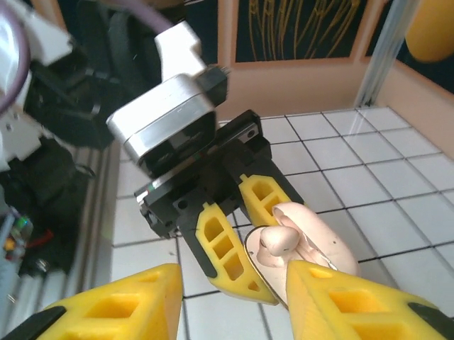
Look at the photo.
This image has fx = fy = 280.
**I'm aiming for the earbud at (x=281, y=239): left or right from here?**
right

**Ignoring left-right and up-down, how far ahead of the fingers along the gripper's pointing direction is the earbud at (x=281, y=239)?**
0.038 m

